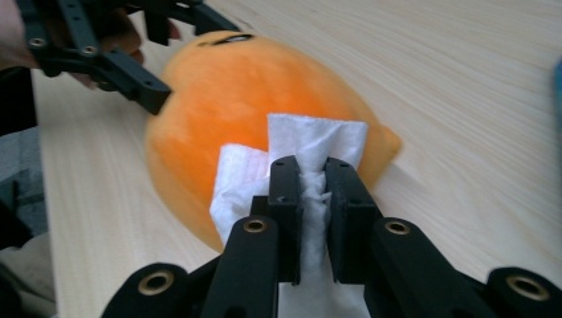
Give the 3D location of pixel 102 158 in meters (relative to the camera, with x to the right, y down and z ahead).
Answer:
(-0.156, -0.001, 0.250)

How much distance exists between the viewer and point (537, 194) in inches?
6.91

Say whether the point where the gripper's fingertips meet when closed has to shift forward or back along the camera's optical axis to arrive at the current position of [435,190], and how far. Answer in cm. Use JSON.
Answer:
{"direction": "forward", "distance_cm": 7.6}

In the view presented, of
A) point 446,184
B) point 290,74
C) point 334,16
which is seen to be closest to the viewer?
point 290,74

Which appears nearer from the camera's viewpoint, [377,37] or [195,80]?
[195,80]

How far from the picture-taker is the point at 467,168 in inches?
7.65

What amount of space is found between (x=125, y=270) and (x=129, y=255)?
0.010 meters

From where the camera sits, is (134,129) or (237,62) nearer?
(237,62)

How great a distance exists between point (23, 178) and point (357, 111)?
5.185ft

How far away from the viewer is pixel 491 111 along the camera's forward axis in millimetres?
223

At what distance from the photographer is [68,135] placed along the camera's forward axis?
27.7 cm

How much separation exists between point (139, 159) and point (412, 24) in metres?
0.315

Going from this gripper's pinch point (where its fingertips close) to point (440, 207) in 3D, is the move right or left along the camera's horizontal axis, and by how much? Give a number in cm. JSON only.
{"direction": "right", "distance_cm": 9.1}

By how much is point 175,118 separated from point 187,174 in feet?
0.133

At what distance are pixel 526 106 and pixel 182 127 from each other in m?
0.253

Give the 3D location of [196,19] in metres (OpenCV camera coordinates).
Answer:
(-0.057, -0.095, 0.194)

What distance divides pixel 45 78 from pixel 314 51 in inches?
13.12

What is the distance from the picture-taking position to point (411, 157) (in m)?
0.207

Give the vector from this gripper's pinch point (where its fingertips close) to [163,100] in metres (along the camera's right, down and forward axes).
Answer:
(-0.070, -0.037, 0.037)

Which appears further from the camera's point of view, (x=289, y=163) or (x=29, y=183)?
(x=29, y=183)

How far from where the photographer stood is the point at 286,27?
13.95 inches

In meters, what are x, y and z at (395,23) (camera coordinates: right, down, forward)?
(0.130, -0.154, 0.325)

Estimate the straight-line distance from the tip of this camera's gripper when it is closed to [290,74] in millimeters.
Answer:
42

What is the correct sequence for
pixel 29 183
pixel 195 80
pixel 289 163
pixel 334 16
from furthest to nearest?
pixel 29 183, pixel 334 16, pixel 195 80, pixel 289 163

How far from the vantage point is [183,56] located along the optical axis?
16.1 cm

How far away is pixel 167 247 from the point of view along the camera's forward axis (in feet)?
0.619

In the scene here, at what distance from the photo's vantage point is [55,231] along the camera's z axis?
8.18 inches
